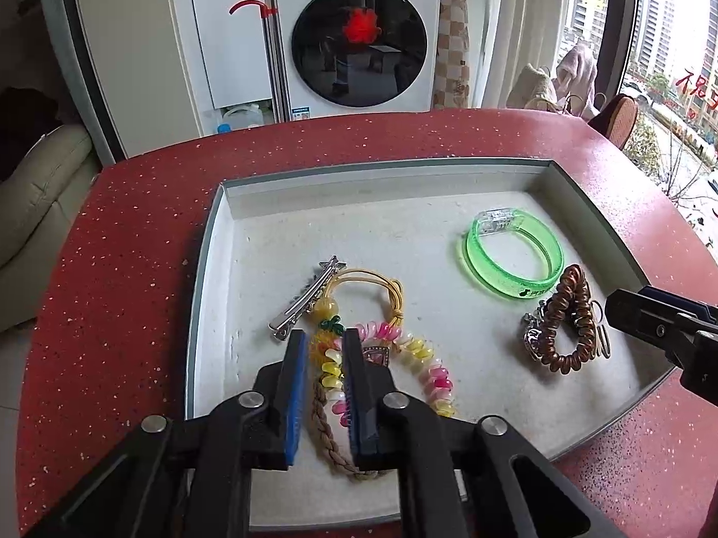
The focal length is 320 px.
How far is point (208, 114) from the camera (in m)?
0.944
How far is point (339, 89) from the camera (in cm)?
106.7
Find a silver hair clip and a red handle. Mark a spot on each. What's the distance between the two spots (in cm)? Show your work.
Silver hair clip: at (280, 324), depth ≈ 17.3 cm
Red handle: at (266, 10), depth ≈ 65.1 cm
Offset across the image ≈ 70.8 cm
Depth offset = 65.1 - 17.3 = 47.8 cm
Distance = √(offset across the image² + depth offset²) = √(70.8² + 47.8²) = 85.4 cm
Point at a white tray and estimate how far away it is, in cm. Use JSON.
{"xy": [395, 219], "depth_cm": 23.0}
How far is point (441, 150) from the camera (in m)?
0.302
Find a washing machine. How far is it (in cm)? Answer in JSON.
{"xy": [358, 5], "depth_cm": 82.4}
